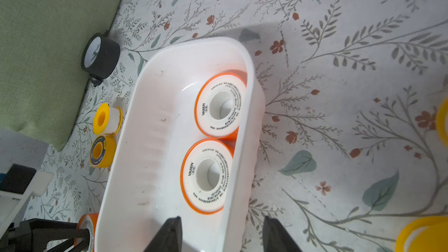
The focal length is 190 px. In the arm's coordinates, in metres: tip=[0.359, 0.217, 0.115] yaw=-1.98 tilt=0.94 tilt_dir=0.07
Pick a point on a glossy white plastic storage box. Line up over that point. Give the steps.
Glossy white plastic storage box: at (140, 162)
Going straight down, the gripper lands at: (279, 213)
Gap right in the image ≈ -0.165 m
Gap up in the image ≈ 0.051 m
Image right, in the arm's axes = (cos(yaw), sin(yaw)) = (cos(-1.98), sin(-1.98)) = (-0.398, -0.917)
Image up, in the arm's axes = (-sin(yaw), cos(yaw)) = (0.917, -0.398)
Move = gap right · image right + gap up · image up = -0.165 · (-0.398, -0.917) + 0.051 · (0.917, -0.398) = (0.112, 0.131) m
New position = tip + move = (0.359, 0.217) + (0.112, 0.131) = (0.471, 0.348) m
Distance to move = √(0.112² + 0.131²) = 0.172 m
Lined up before moving (within 0.02 m)? 0.172 ≥ 0.02, so no
